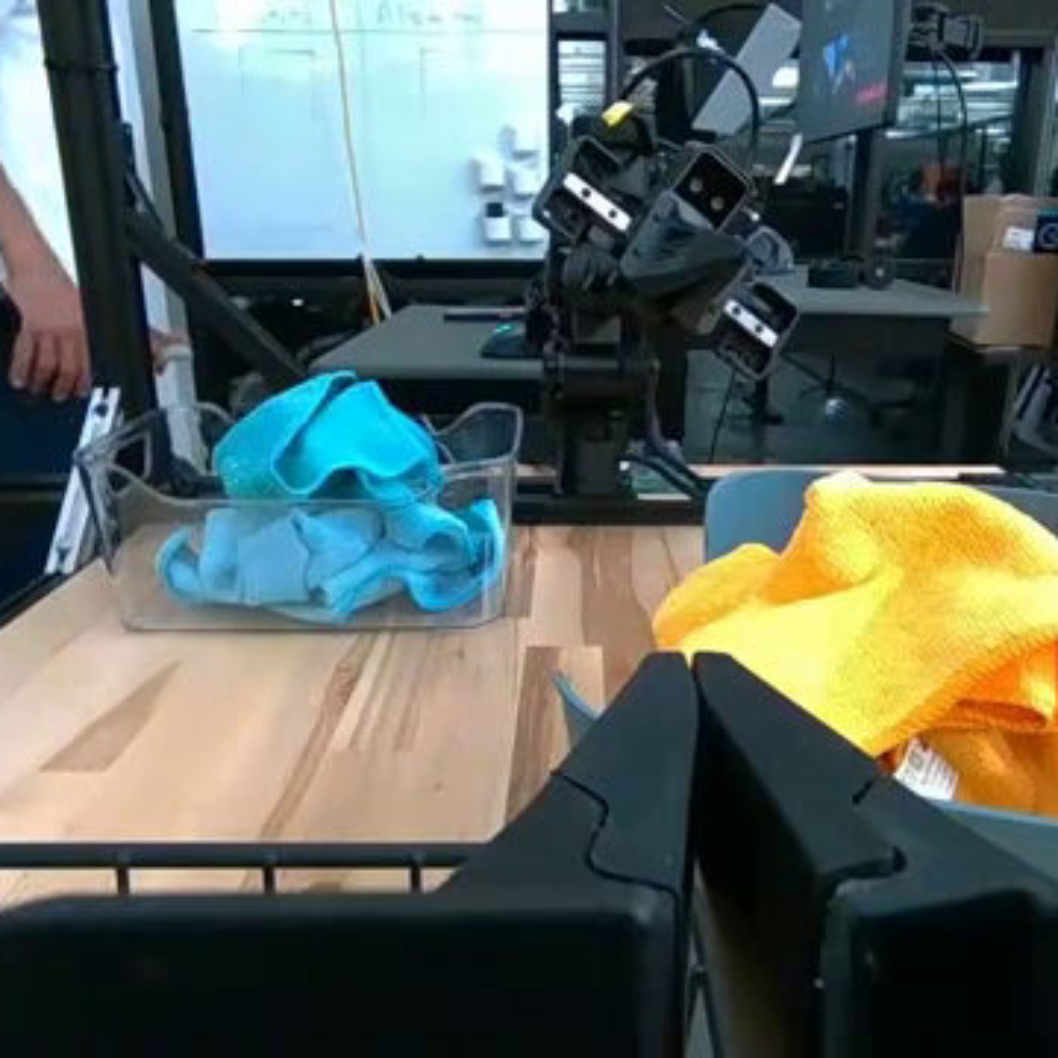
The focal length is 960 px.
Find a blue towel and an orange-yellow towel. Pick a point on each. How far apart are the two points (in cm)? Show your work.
Blue towel: at (327, 445), depth ≈ 56.3 cm
Orange-yellow towel: at (927, 621), depth ≈ 29.7 cm
Gap across the image ≈ 27.7 cm
Depth gap = 56.3 − 29.7 = 26.6 cm
Total distance = √(gap across the image² + depth gap²) = √(27.7² + 26.6²) = 38.4 cm
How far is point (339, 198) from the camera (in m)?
3.382
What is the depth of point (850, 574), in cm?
32.2
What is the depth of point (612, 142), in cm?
63.1
